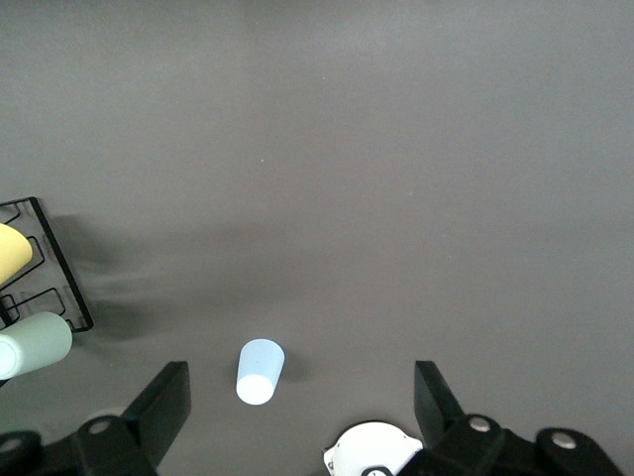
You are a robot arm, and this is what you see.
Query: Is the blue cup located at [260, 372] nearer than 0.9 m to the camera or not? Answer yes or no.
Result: Yes
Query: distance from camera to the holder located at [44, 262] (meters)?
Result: The camera is 0.598 m from the holder located at [44, 262].
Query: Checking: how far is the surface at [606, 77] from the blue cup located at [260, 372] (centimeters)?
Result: About 64.2 cm, straight-line.
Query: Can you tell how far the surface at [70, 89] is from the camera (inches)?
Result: Roughly 20.2 in.
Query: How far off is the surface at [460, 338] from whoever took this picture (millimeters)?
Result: That's 659 mm.
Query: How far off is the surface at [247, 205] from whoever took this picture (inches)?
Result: The depth is 22.5 in.
